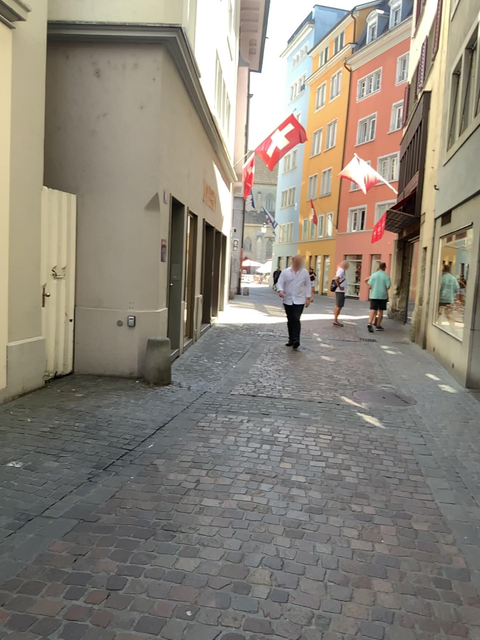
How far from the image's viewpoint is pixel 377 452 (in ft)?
14.2

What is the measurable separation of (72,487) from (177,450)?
0.96m

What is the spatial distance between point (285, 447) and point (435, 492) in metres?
1.19

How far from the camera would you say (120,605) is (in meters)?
2.21

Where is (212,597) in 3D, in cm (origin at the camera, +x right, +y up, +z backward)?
(-12, -119, -228)

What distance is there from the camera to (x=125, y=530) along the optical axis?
2.82m

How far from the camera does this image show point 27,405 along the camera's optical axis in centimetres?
492

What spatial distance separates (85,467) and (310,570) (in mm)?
1811

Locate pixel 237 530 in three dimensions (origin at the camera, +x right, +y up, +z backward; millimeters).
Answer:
(-19, -1136, -2869)

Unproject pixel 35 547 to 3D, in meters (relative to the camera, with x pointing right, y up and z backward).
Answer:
(-1.01, -1.13, -2.64)

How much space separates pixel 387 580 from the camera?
251 cm

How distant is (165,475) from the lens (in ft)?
11.8

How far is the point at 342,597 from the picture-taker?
235 centimetres

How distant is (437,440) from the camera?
4805mm

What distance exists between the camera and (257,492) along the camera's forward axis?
3.38m
